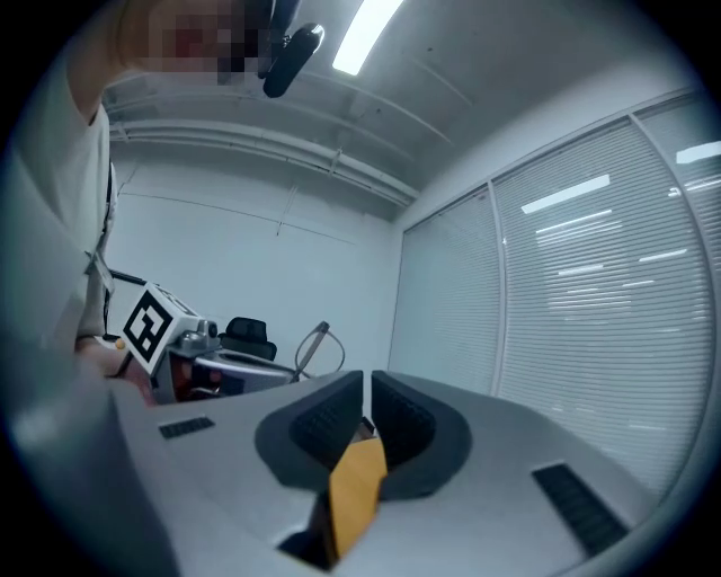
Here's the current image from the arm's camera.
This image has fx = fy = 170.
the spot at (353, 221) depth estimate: 2.00 metres.
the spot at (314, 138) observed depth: 1.68 metres.
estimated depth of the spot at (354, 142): 1.90 metres.
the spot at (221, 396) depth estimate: 0.11 metres.
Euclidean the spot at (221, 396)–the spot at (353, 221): 2.10 metres.
